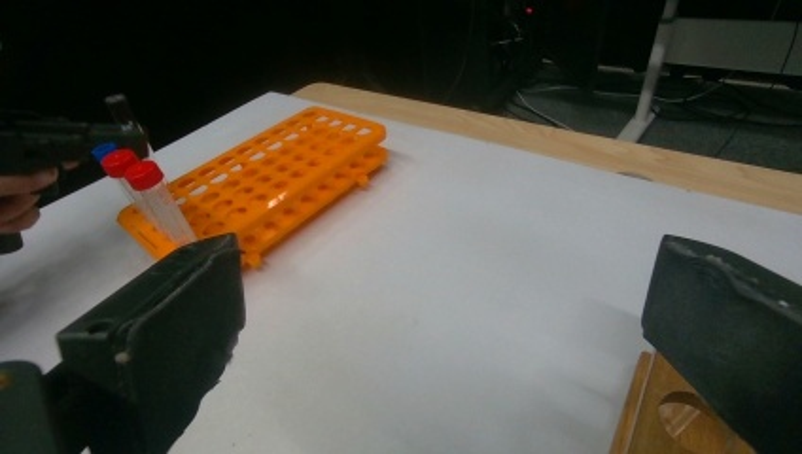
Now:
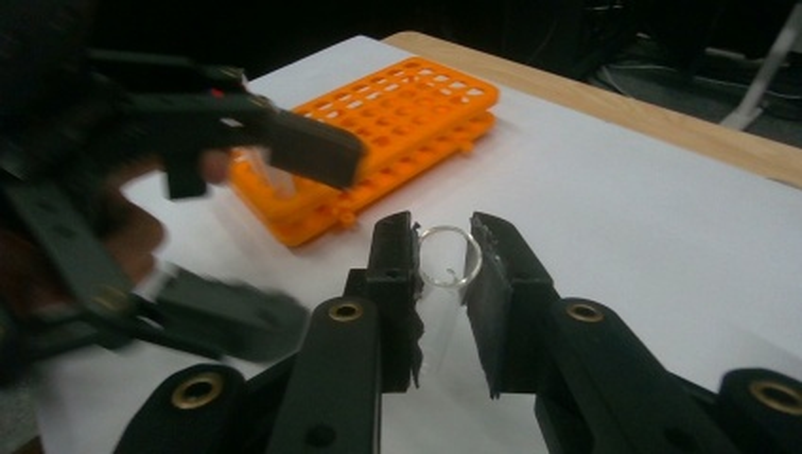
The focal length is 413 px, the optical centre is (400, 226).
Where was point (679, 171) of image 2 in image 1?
[546, 176]
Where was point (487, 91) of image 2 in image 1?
[374, 129]
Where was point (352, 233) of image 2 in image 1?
[261, 273]
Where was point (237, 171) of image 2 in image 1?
[143, 231]
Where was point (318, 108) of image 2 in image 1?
[223, 164]
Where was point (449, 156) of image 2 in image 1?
[348, 190]
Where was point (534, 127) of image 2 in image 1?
[425, 155]
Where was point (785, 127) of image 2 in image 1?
[676, 127]
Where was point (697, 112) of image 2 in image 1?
[602, 122]
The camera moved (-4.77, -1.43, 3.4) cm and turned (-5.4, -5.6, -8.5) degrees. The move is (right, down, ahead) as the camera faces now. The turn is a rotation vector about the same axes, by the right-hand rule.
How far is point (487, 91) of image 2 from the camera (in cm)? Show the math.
In image 1: (374, 129)
Lens distortion: small
With the camera's turn undone = (374, 129) rotated by (5.4, 5.6, 8.5) degrees = (432, 87)
Disparity in x = 432 - 487 = -55 px
Pixels from centre = 432 - 400 = 32 px
Depth = (focal length * move right - pixels from centre * move ahead) / disparity = (413 * (-4.77) - 32 * 3.4) / (-55) = (-1970.01 - 108.8) / (-55) = -2078.81 / (-55) = 37.8 cm
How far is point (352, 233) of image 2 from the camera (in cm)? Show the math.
In image 1: (261, 273)
Lens distortion: small
With the camera's turn undone = (261, 273) rotated by (5.4, 5.6, 8.5) degrees = (303, 216)
Disparity in x = 303 - 352 = -49 px
Pixels from centre = 303 - 400 = -97 px
Depth = (focal length * move right - pixels from centre * move ahead) / disparity = (413 * (-4.77) - (-97) * 3.4) / (-49) = (-1970.01 - (-329.8)) / (-49) = -1640.21 / (-49) = 33.5 cm
